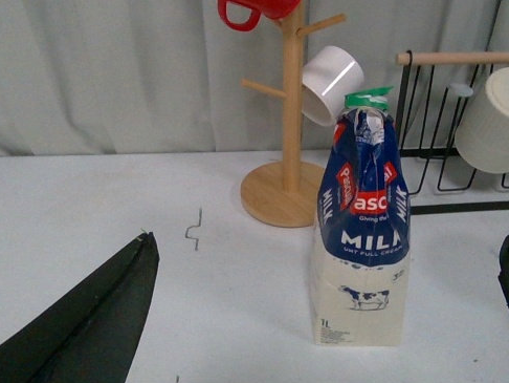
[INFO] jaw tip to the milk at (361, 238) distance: 17.8 centimetres
